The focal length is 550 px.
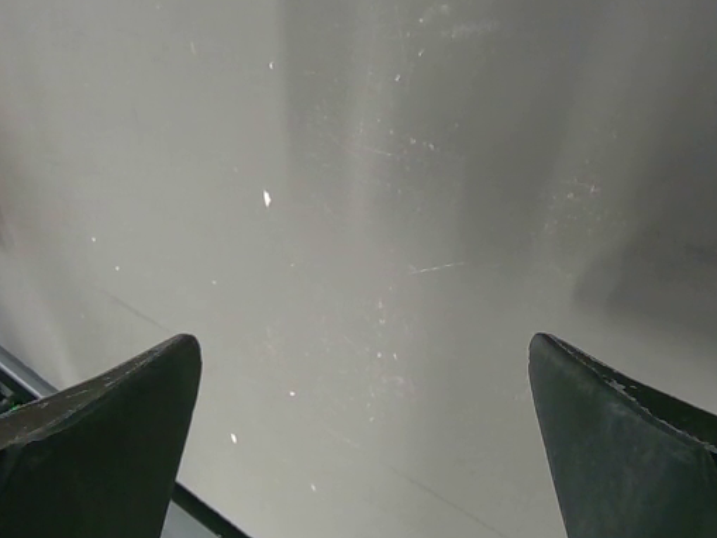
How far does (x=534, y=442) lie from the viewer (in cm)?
19.5

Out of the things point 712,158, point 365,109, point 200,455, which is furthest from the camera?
point 200,455

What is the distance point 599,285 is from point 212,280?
180 mm

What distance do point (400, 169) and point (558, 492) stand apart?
0.328 ft

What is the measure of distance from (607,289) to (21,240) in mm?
380

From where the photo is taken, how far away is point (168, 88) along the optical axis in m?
0.22

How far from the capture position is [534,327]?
17.0 cm

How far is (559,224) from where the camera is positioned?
0.489 ft

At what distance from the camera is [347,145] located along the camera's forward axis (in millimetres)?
179

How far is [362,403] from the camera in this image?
24.4cm

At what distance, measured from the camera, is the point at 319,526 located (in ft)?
1.09

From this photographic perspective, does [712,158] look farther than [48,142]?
No

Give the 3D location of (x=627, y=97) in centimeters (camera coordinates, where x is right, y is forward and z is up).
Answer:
(6.2, 12.4, 3.9)

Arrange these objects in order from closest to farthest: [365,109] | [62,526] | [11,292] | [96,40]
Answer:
[62,526]
[365,109]
[96,40]
[11,292]

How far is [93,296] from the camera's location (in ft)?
1.18

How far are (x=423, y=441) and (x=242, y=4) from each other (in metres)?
0.18

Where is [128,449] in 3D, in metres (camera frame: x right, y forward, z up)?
(-0.044, 0.107, -0.035)

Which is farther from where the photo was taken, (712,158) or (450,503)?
(450,503)

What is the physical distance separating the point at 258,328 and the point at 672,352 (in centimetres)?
17.7

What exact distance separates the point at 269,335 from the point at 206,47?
128 mm

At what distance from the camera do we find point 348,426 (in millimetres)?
259

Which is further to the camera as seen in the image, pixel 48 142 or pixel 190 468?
pixel 190 468

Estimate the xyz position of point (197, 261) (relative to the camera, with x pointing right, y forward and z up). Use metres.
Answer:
(-0.076, 0.266, 0.004)
